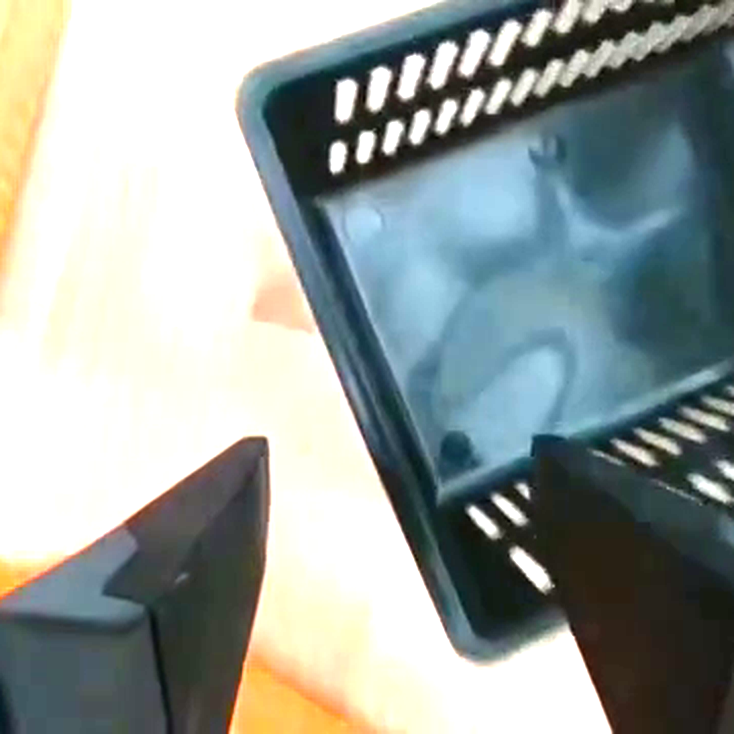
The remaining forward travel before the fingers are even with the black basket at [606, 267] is 7.8 centimetres.
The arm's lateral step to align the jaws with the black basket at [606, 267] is 6.0 centimetres to the right.
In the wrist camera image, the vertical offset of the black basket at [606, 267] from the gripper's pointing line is 1.9 centimetres up.
